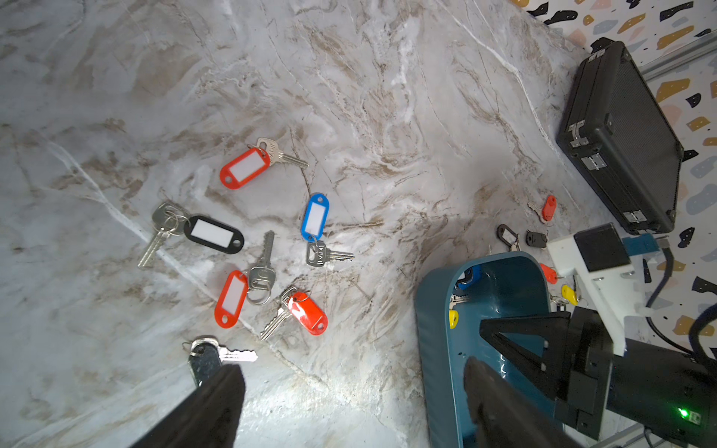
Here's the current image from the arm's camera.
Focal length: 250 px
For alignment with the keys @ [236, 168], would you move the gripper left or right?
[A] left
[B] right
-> A
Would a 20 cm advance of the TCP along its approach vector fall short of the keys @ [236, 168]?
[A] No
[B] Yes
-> A
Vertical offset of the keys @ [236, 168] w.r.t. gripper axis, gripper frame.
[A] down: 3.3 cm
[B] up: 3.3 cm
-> B
